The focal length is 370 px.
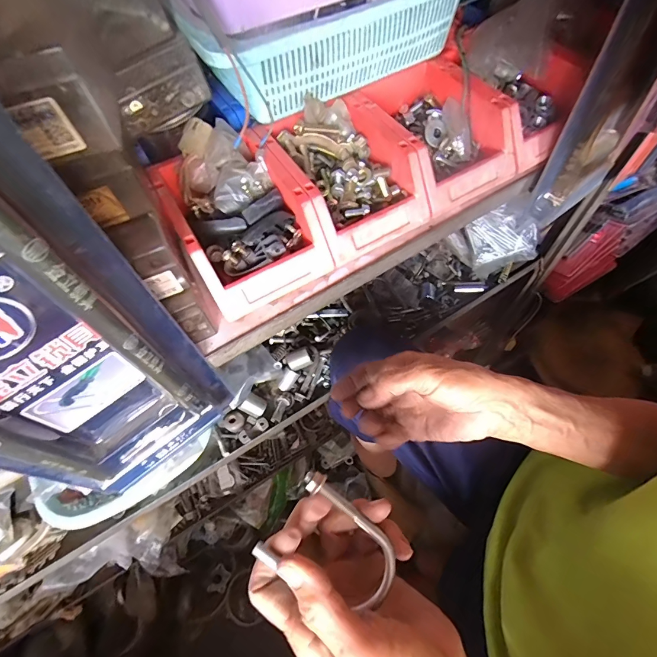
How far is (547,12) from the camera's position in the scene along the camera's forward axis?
389 millimetres

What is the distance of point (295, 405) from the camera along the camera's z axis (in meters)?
0.57

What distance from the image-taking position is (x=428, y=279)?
67.4 cm

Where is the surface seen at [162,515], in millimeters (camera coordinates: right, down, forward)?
(-311, 351, 687)

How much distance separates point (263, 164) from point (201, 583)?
1.12m

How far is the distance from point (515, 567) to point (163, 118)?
21.43 inches

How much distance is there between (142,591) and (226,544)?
8.50 inches

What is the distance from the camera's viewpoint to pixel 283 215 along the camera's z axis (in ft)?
1.06

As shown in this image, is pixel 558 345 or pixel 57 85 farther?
pixel 558 345

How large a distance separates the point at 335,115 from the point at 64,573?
0.80 metres

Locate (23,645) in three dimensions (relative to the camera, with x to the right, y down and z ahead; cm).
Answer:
(-63.1, 65.7, 76.1)

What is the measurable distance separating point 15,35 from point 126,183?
0.259 ft

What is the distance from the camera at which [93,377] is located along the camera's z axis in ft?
0.79

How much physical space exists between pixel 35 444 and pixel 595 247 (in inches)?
37.25

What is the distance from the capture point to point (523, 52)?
1.249 feet

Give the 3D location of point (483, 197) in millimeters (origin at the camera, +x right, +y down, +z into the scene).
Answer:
(159, -134, 378)

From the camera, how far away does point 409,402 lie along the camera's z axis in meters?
0.33

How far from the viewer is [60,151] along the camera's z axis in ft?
0.66

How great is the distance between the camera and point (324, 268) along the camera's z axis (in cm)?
32.6

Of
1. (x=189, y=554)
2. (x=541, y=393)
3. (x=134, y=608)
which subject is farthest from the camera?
(x=189, y=554)

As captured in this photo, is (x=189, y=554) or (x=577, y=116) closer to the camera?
(x=577, y=116)

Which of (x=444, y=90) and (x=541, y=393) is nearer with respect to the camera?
(x=541, y=393)

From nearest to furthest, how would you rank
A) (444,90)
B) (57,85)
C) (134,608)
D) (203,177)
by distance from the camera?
1. (57,85)
2. (203,177)
3. (444,90)
4. (134,608)
